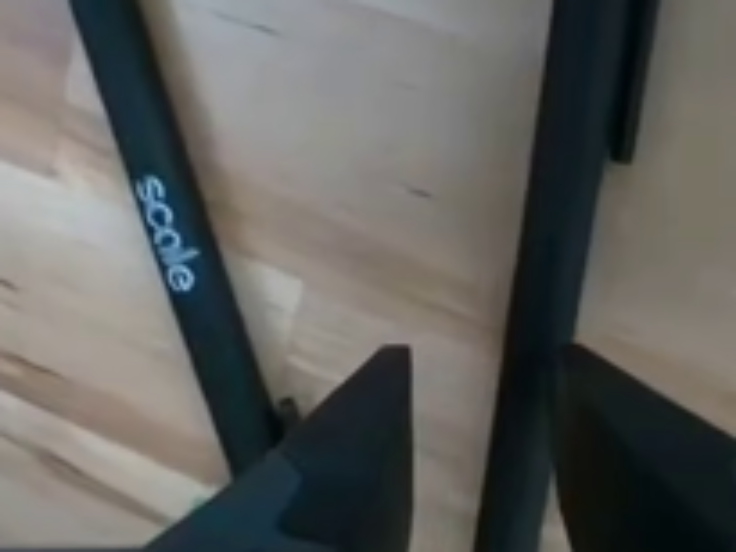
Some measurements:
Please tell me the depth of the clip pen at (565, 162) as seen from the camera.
11.0 centimeters

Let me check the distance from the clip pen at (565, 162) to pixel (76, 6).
7.8 centimeters

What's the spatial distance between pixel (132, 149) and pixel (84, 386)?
5.0 centimeters

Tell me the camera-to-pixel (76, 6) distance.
12.6 centimeters

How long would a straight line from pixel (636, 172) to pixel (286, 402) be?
6.7 centimeters

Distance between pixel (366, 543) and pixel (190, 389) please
8.7 centimeters

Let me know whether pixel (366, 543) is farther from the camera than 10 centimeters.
no

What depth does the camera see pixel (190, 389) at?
14.6 centimeters

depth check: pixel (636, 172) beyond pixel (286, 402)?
no

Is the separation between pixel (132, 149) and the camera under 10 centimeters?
no

